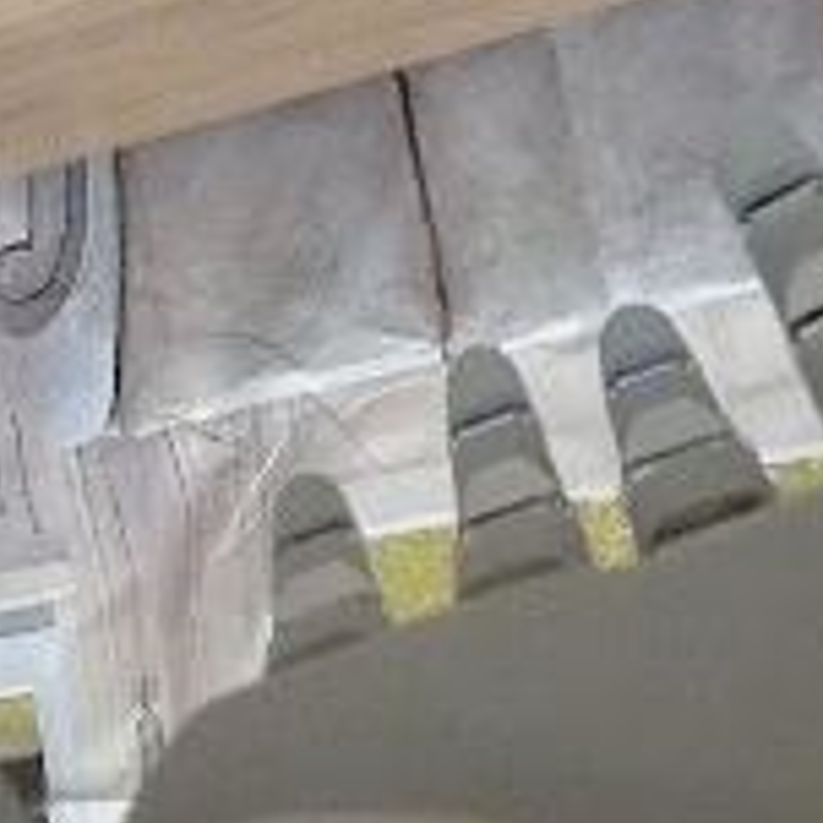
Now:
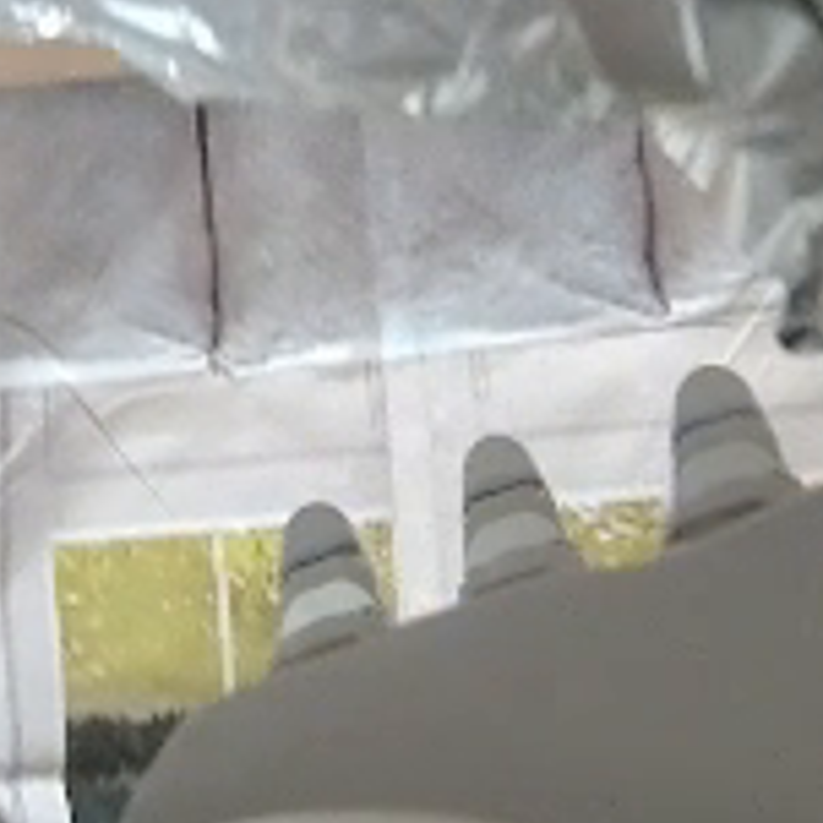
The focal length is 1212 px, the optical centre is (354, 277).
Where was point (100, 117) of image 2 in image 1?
[315, 134]
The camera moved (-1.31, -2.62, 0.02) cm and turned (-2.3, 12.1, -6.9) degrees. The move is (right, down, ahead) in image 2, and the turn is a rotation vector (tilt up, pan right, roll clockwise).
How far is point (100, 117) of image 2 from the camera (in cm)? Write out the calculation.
In image 1: (315, 134)
Lens distortion: small, but non-square pixels can throw off triangulation
Estimated depth ≈ 53.3 cm
